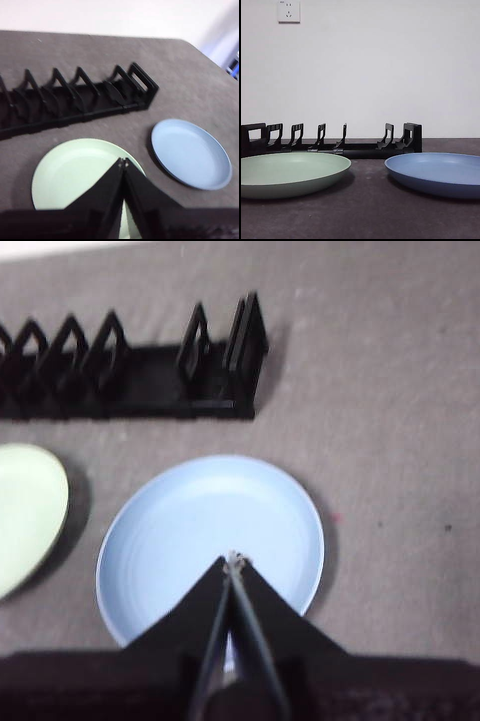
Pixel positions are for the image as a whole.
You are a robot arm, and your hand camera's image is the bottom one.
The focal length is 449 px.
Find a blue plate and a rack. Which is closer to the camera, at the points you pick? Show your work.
Blue plate: at (208, 531), depth: about 42.3 cm
Rack: at (103, 367), depth: about 55.0 cm
Comparison: 42.3 < 55.0
Closer to the camera: blue plate
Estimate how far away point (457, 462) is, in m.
0.400
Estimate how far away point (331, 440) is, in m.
0.447
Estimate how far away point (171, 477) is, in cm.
45.0
